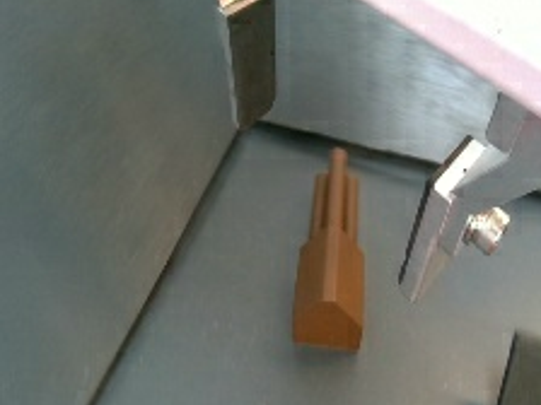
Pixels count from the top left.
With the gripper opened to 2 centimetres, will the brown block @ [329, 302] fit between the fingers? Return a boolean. false
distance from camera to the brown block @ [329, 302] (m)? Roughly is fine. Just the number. 0.20
